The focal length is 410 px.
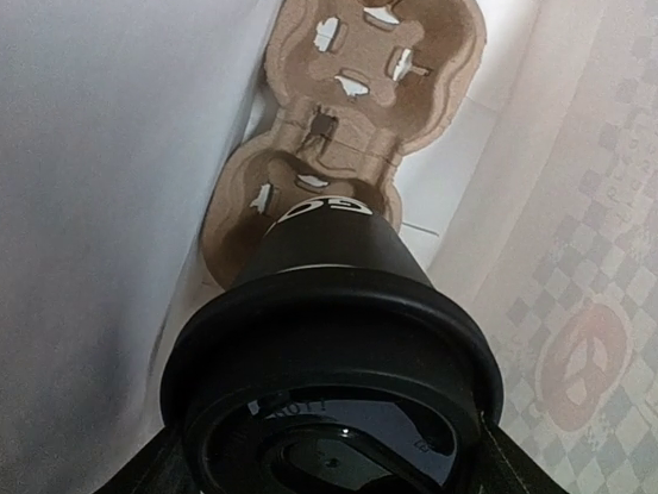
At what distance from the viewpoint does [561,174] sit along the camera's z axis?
178 mm

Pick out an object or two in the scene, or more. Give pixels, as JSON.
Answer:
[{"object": "brown pulp cup carrier", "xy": [357, 92]}]

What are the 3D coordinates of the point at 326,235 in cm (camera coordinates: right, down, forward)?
(-0.1, -0.4, 12.2)

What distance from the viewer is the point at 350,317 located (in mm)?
81

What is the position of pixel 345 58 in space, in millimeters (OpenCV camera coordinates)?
(9, -96, 193)

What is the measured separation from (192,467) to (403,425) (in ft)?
0.160

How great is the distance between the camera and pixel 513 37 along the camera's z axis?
21.4 centimetres

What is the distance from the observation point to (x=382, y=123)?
0.651 ft

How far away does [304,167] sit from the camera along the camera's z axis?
199 millimetres

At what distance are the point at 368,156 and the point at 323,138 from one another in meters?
0.024

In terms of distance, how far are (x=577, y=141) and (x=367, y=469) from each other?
0.173m

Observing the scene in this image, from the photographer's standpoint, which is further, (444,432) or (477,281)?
(477,281)

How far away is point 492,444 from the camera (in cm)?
7.8

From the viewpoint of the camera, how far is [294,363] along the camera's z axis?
7.3cm

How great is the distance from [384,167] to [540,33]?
13.7 centimetres

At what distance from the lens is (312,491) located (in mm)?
88

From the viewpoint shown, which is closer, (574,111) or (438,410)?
(438,410)

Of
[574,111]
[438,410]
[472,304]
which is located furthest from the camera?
[472,304]
